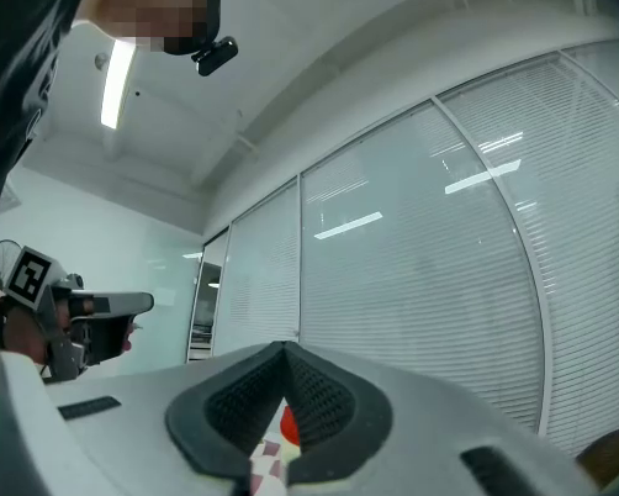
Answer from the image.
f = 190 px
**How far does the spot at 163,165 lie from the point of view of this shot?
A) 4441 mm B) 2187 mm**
B)

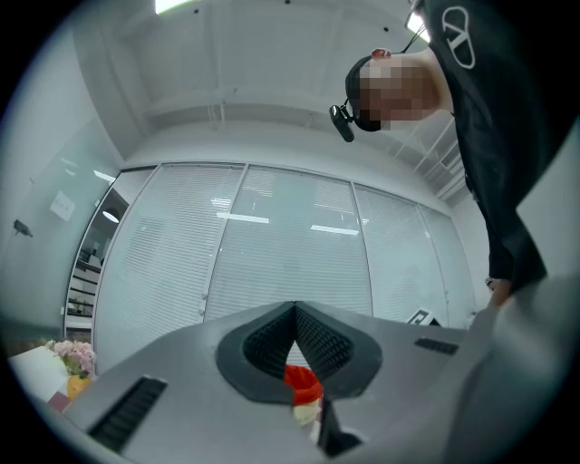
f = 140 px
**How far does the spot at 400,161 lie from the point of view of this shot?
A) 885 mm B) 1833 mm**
B)

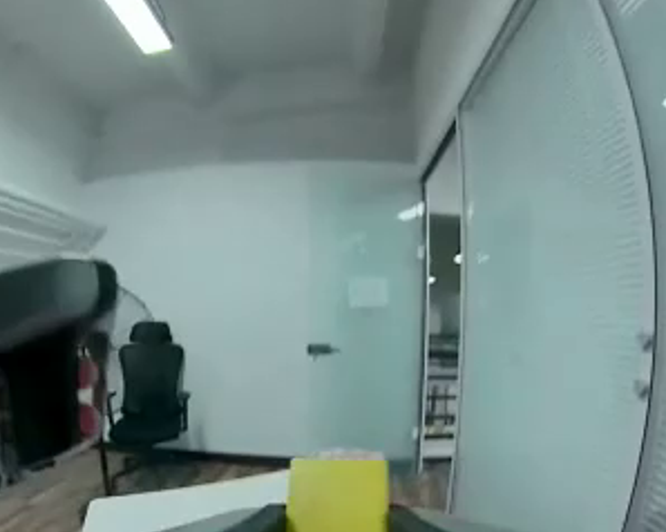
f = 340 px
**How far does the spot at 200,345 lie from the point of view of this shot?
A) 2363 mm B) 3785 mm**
A)

